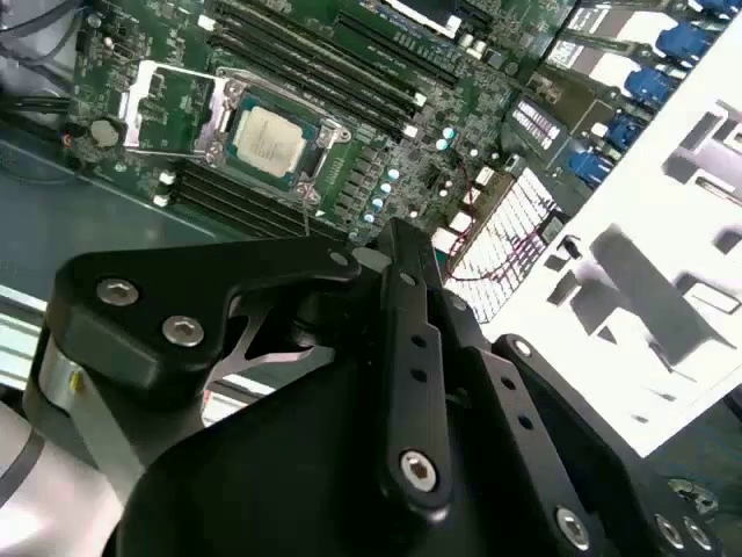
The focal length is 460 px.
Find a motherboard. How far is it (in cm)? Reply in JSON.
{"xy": [269, 118], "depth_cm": 31.5}
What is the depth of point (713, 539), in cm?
8.3
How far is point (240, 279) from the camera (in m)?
0.091
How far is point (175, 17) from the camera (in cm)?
28.4
